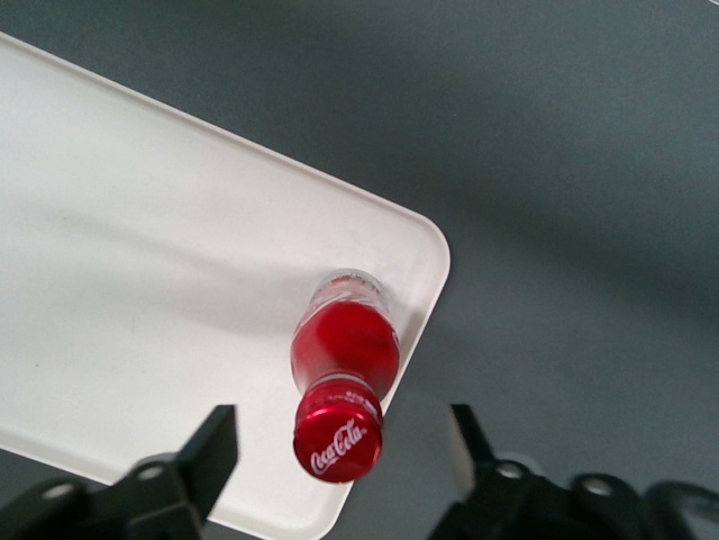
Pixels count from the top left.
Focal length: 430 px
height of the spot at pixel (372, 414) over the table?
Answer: roughly 18.2 cm
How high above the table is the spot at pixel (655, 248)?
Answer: roughly 0.0 cm
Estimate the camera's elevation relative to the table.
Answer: roughly 30.6 cm
